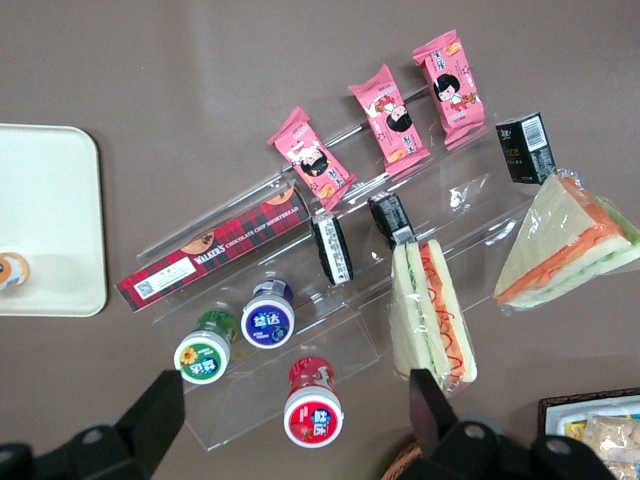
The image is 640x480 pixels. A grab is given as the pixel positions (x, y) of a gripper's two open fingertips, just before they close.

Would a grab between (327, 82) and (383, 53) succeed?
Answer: No

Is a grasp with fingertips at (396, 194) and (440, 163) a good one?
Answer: No

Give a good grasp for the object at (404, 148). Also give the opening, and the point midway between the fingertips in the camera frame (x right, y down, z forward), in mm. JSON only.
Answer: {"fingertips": [[363, 143], [408, 106]], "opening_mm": 73, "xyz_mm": [79, -150, 498]}

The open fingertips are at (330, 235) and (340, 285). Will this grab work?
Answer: No

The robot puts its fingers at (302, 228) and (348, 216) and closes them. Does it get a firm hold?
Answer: Yes

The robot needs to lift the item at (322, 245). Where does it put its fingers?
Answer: [[310, 250], [353, 239]]

